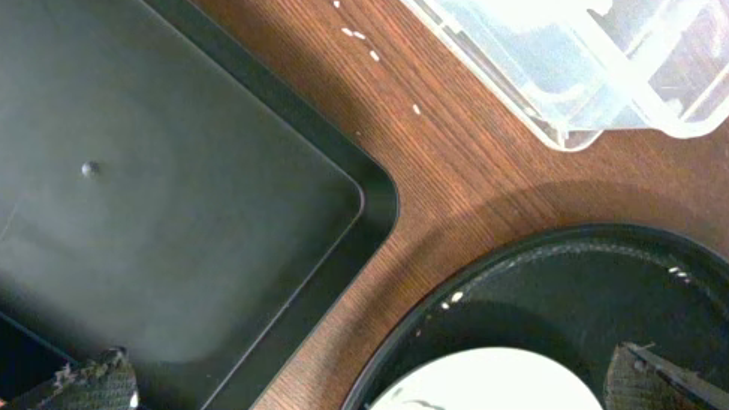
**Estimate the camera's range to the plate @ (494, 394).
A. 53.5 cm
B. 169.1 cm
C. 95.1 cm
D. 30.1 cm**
D

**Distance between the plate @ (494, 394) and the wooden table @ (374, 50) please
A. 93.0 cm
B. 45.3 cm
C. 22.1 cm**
C

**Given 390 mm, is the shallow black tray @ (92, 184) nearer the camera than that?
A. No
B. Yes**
B

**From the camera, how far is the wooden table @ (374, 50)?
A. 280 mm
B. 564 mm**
A

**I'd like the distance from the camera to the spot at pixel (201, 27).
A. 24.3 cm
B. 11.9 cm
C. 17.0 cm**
A

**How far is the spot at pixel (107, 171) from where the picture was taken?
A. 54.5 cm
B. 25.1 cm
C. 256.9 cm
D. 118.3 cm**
B

